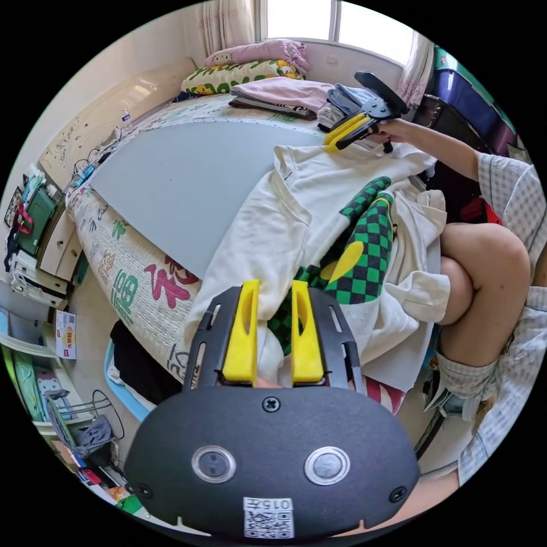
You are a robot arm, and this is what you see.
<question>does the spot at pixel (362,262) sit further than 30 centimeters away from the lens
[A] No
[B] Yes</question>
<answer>[A] No</answer>
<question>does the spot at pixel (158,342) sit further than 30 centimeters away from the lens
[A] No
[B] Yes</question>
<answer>[A] No</answer>
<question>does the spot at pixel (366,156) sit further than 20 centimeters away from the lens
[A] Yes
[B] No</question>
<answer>[A] Yes</answer>
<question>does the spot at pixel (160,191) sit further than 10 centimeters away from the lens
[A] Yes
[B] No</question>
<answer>[A] Yes</answer>
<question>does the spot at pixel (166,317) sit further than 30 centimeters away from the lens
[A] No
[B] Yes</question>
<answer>[A] No</answer>
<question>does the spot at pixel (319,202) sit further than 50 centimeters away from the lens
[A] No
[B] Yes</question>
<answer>[A] No</answer>
